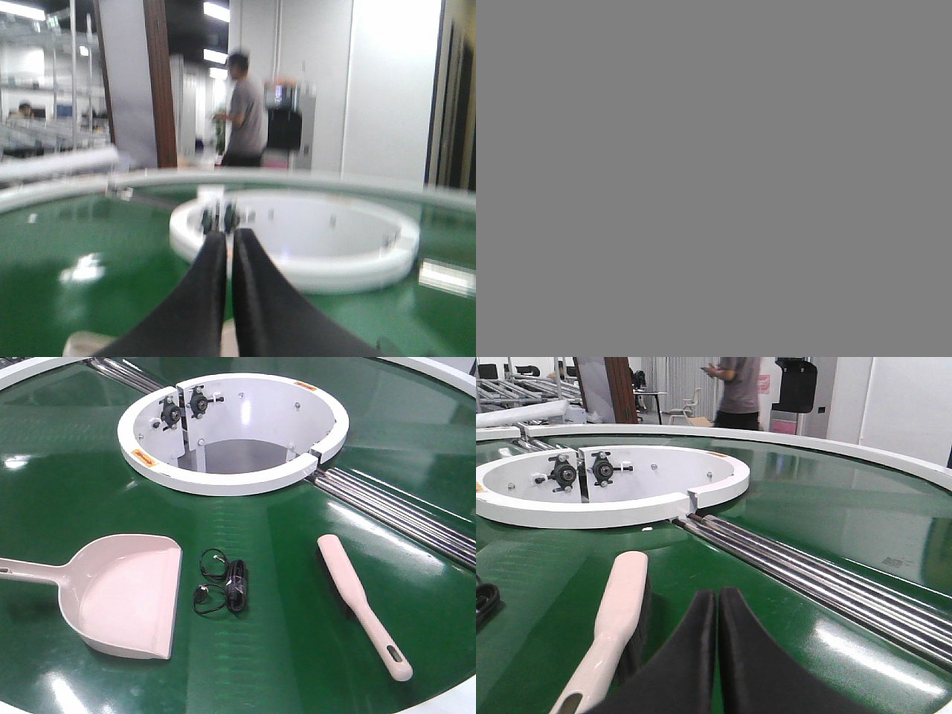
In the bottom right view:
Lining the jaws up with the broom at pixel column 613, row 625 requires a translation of 0.081m to the left and 0.114m down.
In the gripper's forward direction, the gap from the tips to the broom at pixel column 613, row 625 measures 0.149m.
